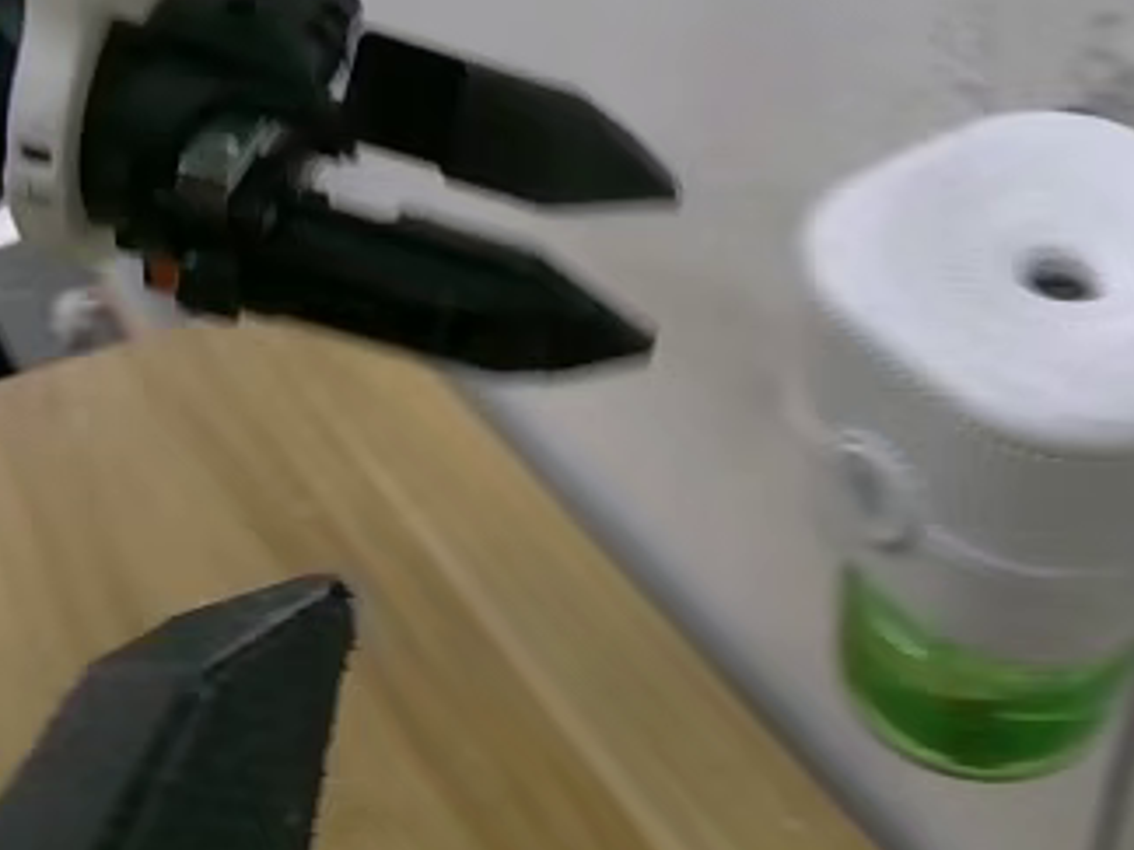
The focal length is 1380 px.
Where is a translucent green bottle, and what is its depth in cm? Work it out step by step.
Location: (957, 711)
Opposite edges: (840, 654), (1098, 730)
Size in pixels = sqrt((1098 - 840)^2 + (730 - 654)^2) = 269 px
Real size ≈ 4.0 cm
Distance from the camera = focal length * real size / size in pixels = 1380 * 4.0 / 269 = 20.5 cm
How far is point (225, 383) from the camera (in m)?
0.587
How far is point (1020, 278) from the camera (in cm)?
16.5
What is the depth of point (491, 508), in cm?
52.1
